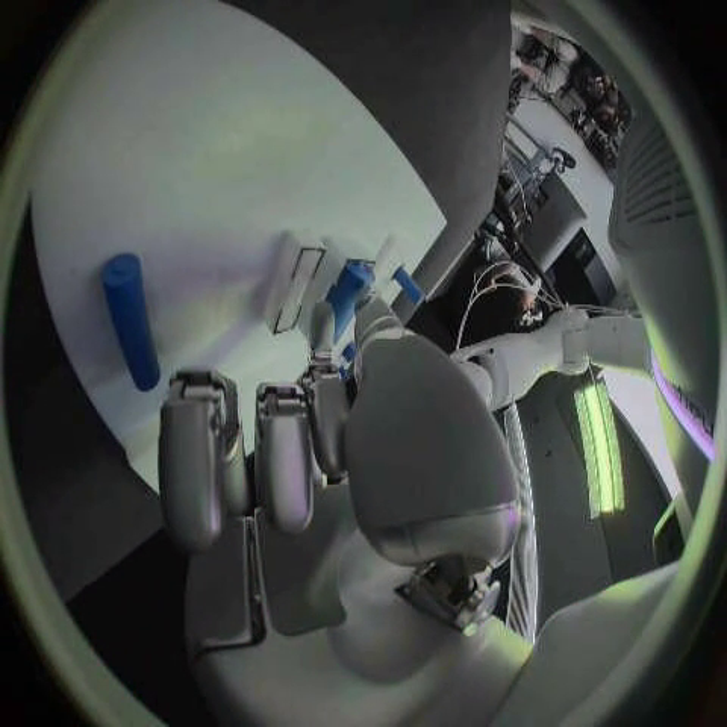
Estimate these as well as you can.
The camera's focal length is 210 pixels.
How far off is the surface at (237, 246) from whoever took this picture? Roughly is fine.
It's 78 millimetres away.
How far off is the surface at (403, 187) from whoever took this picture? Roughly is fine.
It's 137 millimetres away.
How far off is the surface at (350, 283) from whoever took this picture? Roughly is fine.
It's 132 millimetres away.
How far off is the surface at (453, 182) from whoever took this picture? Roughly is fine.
It's 194 millimetres away.
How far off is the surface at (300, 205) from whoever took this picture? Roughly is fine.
It's 89 millimetres away.
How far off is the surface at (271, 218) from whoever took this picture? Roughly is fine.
It's 83 millimetres away.
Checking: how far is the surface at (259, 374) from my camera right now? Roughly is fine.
It's roughly 172 millimetres from the lens.
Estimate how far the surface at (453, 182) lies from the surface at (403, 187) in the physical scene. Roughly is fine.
About 116 millimetres.
